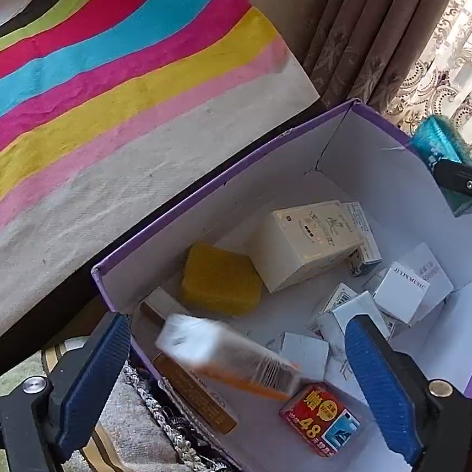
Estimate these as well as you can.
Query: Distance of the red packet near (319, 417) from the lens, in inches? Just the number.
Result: 9
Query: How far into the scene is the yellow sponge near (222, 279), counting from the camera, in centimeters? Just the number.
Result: 28
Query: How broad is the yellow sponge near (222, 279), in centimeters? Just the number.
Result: 7
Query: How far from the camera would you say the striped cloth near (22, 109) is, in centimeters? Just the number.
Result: 24
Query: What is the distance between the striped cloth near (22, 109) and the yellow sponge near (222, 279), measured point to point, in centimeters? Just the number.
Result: 23
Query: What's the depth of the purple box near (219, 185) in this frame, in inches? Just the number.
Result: 9
